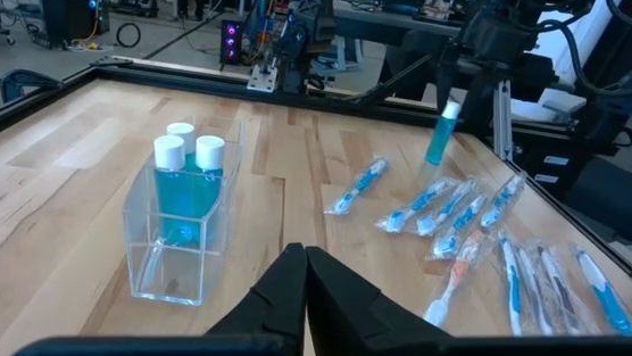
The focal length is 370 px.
Between the claim that the small blue bottle at (448, 118) is further left than the white cap at (168, 142) and the claim that the white cap at (168, 142) is further left than the small blue bottle at (448, 118), which is correct, the second claim or the first claim?
the second claim
In a camera frame with z pointing forward, is the z-offset from the white cap at (168, 142) to the small blue bottle at (448, 118) negative or positive?
positive
Which way would a fan aimed from the white cap at (168, 142) at the small blue bottle at (448, 118) push the air, left or right as seen by the camera?
right
If a torch held at the camera lights two identical objects, which ends up lit more strongly, the small blue bottle at (448, 118) or the white cap at (168, 142)?
the white cap
